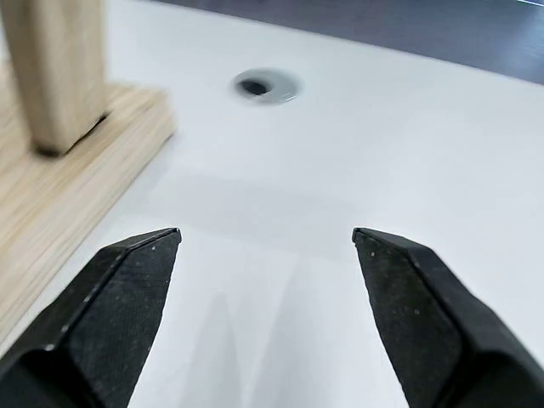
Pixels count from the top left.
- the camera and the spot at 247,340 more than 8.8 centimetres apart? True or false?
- True.
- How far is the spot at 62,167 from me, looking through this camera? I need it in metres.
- 0.143 metres, roughly.
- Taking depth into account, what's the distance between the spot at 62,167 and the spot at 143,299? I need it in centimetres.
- Roughly 11.7 centimetres in a straight line.
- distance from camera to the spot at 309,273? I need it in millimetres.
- It's roughly 141 millimetres from the lens.
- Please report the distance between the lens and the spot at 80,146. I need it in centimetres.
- Somewhere near 15.5 centimetres.
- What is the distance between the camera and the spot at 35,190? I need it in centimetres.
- Roughly 13.1 centimetres from the viewpoint.
